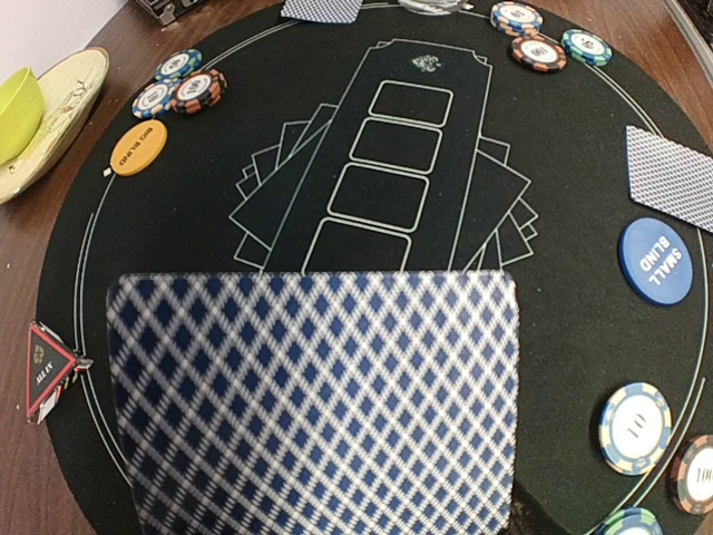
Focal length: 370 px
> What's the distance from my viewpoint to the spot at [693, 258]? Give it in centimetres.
15.5 centimetres
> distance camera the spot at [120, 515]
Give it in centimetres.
14.1 centimetres
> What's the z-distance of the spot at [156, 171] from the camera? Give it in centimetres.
21.4 centimetres
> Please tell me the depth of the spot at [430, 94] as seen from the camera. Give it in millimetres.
210 millimetres
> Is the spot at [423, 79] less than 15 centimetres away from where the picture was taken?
No
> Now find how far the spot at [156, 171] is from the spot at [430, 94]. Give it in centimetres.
18.3 centimetres
